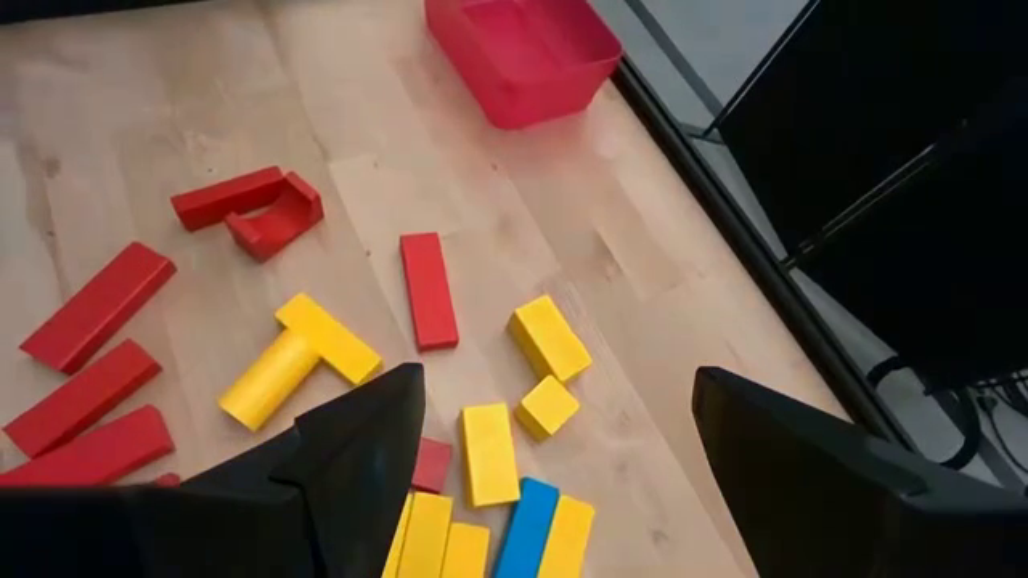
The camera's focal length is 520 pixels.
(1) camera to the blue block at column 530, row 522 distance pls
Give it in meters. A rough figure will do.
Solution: Around 0.32 m.
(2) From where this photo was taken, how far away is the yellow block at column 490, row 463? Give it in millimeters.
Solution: Depth: 321 mm.
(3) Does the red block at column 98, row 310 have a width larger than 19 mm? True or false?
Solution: True
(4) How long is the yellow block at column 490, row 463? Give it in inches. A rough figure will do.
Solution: Approximately 2 in.
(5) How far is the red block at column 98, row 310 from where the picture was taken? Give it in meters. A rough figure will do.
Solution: Close to 0.33 m.
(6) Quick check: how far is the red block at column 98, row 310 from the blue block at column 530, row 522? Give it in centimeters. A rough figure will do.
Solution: Just about 31 cm.
